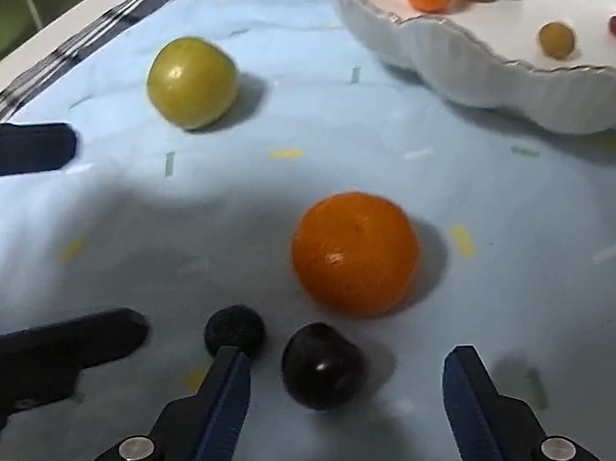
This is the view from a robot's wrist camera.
1. To bring the white scalloped bowl at (x=479, y=56) to the middle of the view, should the image content be dragged right or left?
Left
2. If the camera panned left, would the white scalloped bowl at (x=479, y=56)'s distance from the centre of the view grow?
Yes
